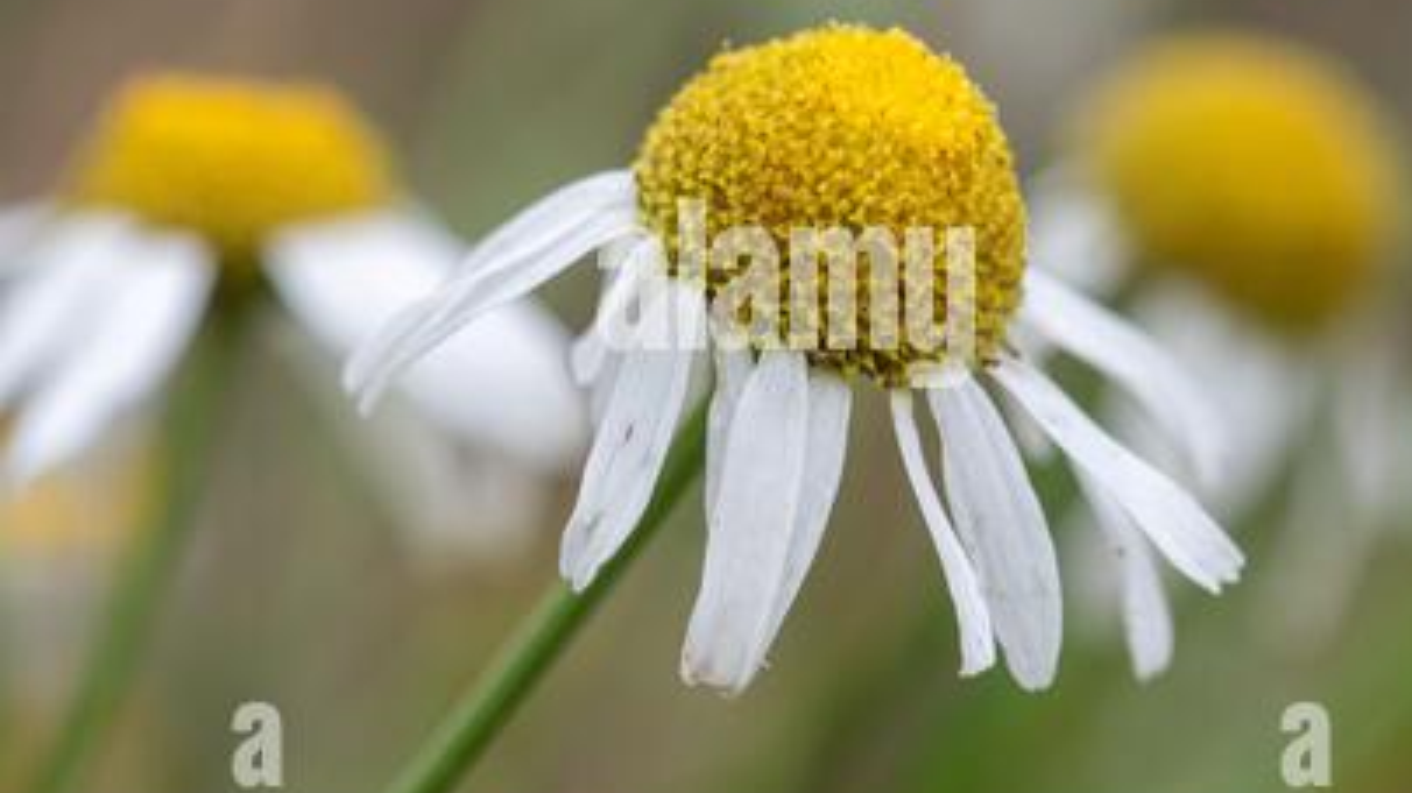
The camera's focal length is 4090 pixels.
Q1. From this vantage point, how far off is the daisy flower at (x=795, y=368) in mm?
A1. 82 millimetres.

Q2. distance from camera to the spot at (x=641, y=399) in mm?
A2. 81 millimetres.

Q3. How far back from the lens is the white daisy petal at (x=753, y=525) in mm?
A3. 79 millimetres.

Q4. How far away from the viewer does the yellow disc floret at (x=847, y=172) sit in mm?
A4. 83 millimetres.

